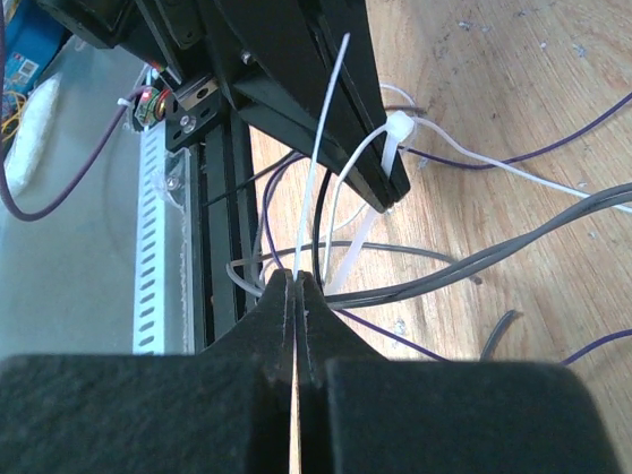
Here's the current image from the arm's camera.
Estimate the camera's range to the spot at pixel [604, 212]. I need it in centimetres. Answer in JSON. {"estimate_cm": 17.1}
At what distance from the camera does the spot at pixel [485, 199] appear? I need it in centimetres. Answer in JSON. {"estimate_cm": 20.1}
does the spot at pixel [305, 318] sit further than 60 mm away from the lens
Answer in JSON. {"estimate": true}
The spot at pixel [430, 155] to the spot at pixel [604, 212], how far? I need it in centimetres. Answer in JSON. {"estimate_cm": 8.2}
